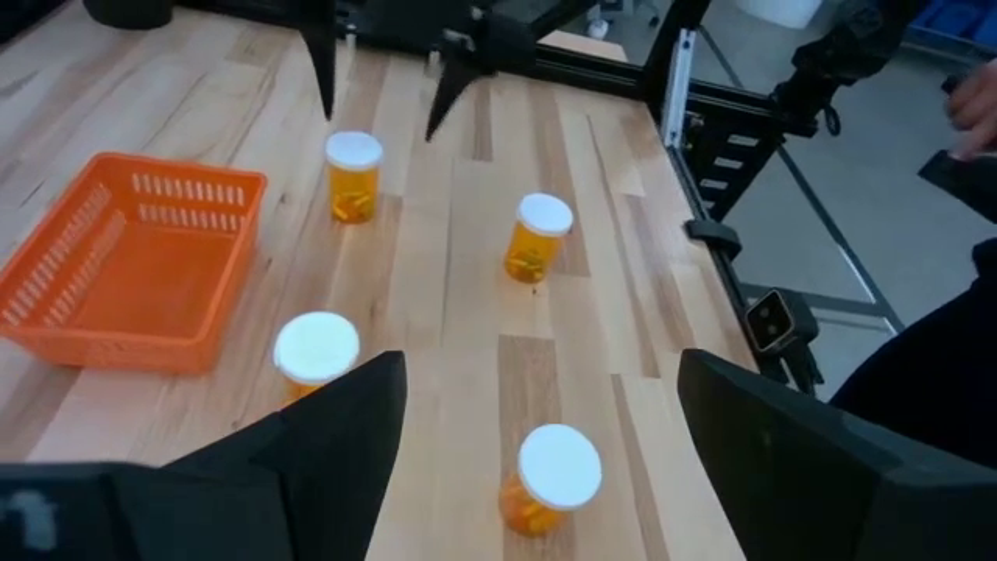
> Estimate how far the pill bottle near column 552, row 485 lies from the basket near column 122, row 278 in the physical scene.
32.2 cm
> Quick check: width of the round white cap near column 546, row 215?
4.4 cm
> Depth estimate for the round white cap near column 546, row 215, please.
40.0 cm
